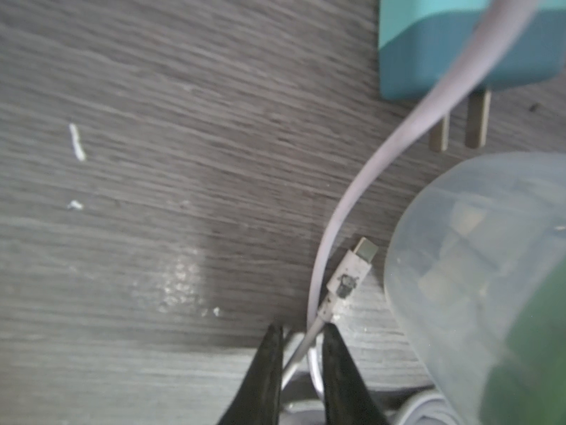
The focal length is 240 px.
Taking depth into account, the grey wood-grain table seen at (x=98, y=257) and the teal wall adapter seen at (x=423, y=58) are 0.107 metres apart.
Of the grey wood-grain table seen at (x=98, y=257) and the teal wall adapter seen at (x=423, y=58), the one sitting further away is the grey wood-grain table.
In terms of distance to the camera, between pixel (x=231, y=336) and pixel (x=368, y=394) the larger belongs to pixel (x=231, y=336).
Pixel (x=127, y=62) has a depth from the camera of 0.065 metres.
